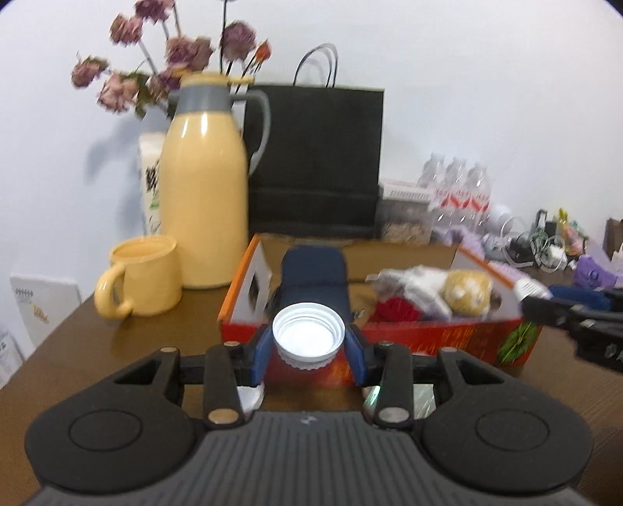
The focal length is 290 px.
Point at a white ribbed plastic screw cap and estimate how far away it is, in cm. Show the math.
Position in the image: (308, 335)
Edges: (303, 302), (316, 368)
Apparent size = sqrt((316 - 303)**2 + (368 - 302)**2) = 67 px
Actual size ~ 3.3 cm
Depth = focal length * actual size / apparent size = 290 * 3.3 / 67 = 14.3 cm
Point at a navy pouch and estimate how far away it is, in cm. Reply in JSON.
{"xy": [314, 278], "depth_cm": 29.9}
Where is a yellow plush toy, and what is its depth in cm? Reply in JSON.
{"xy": [469, 290], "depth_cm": 29.3}
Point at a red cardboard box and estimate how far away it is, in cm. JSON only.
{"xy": [428, 339], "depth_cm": 21.9}
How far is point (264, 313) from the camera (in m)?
0.347
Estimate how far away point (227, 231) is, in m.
0.400
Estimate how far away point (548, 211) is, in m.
0.667
